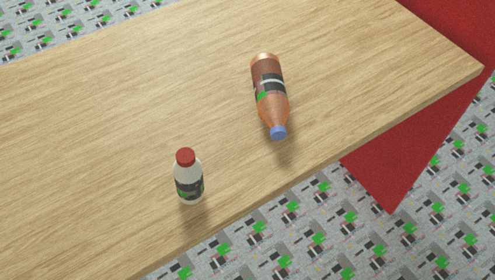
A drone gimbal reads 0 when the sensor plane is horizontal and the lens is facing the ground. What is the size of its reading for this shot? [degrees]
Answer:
36 deg
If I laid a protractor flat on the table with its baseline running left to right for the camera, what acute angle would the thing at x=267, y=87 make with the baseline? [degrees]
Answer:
83 deg
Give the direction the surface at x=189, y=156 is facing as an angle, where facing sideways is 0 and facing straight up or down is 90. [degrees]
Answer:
90 deg
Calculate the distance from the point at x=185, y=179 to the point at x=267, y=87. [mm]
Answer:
261 millimetres
